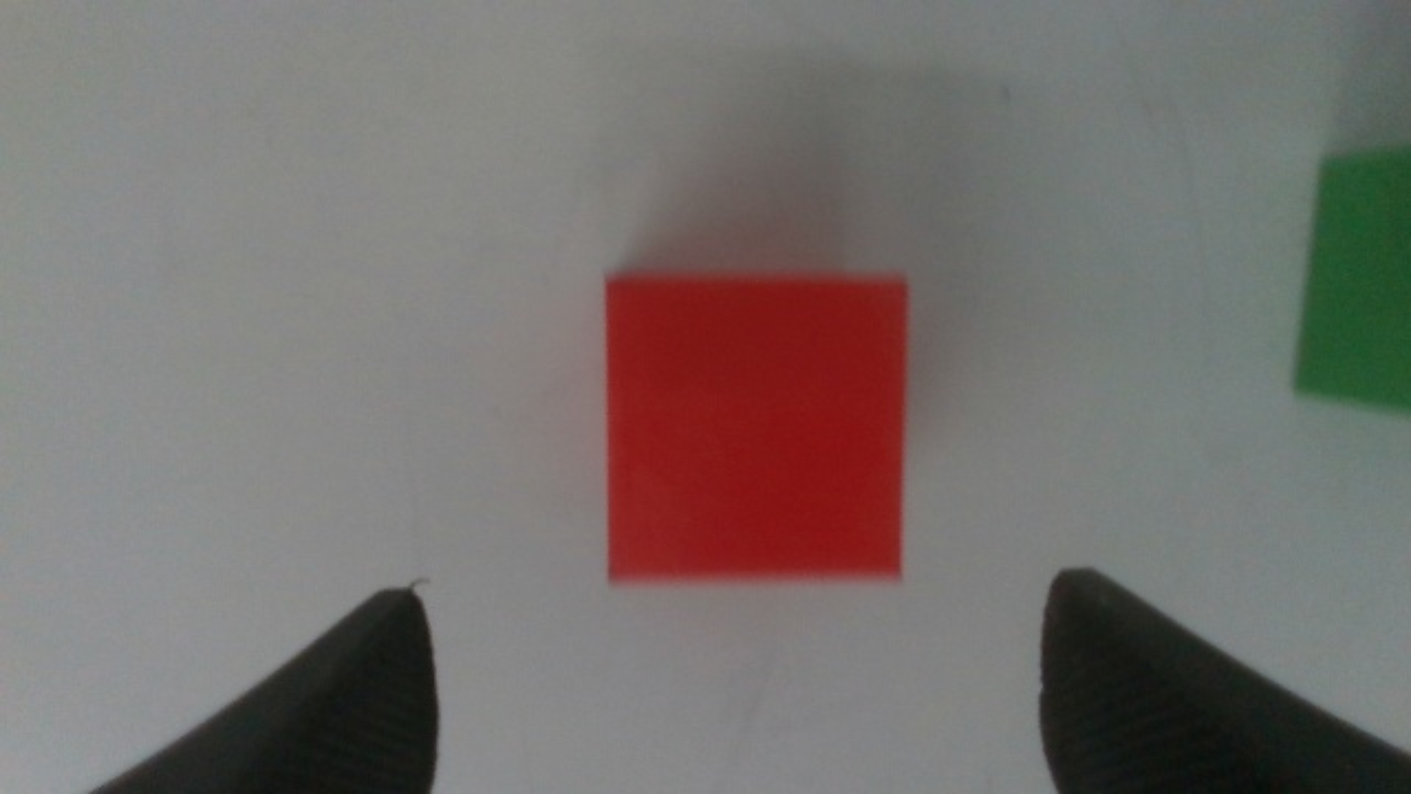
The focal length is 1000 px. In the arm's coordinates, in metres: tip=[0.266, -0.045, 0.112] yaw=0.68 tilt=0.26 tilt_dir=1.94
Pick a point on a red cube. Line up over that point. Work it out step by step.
Red cube: at (757, 426)
Spot straight below the gripper: (715, 539)
Gap right in the picture ≈ 0.008 m
Gap up in the picture ≈ 0.018 m
Picture right, in the arm's axes = (cos(yaw), sin(yaw)) = (cos(0.68), sin(0.68)) = (0.778, 0.629)
Picture up, in the arm's axes = (-sin(yaw), cos(yaw)) = (-0.629, 0.778)
Move = gap right * picture right + gap up * picture up = 0.008 * (0.778, 0.629) + 0.018 * (-0.629, 0.778) = (-0.005, 0.019) m
Target = tip + move = (0.266, -0.045) + (-0.005, 0.019) = (0.261, -0.026) m
Length of the move = sqrt((-0.005)^2 + 0.019^2) = 0.01965 m
Lined up to begin with (within 0.02 m)? 0.01965 < 0.02, so yes
